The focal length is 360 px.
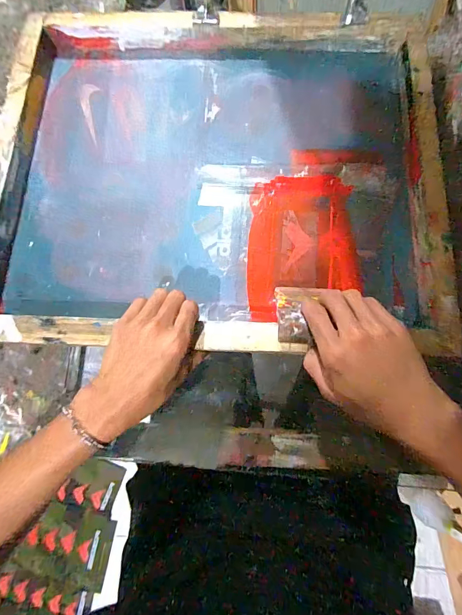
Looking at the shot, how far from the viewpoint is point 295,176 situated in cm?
44.3

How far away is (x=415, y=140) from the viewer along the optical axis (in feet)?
1.375

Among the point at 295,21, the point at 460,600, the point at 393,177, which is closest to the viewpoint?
the point at 393,177

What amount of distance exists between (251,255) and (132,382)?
0.666 feet

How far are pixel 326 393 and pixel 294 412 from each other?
0.460ft

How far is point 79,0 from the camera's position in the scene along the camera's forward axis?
540mm

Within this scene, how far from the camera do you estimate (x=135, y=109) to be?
497 millimetres

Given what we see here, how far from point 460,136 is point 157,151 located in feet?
1.377

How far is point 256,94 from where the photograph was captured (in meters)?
0.487

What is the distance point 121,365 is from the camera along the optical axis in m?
0.336

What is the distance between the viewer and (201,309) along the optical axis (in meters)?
0.423

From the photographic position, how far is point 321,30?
0.473m

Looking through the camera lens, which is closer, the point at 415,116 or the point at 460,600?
the point at 415,116

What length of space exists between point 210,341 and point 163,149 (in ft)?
0.909

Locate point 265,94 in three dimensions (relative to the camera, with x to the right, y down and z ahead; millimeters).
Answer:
(50, -304, 486)

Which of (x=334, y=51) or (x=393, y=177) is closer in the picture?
(x=393, y=177)

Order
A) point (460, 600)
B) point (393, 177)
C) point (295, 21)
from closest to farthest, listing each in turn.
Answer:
1. point (393, 177)
2. point (295, 21)
3. point (460, 600)

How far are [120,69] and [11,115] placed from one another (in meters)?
0.166

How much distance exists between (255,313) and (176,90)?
0.342 meters

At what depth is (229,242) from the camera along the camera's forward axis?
0.445 metres

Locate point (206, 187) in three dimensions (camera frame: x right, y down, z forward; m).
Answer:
(-0.030, -0.158, 0.457)

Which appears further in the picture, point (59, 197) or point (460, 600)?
point (460, 600)

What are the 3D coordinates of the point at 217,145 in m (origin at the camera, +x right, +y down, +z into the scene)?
(-0.017, -0.221, 0.471)
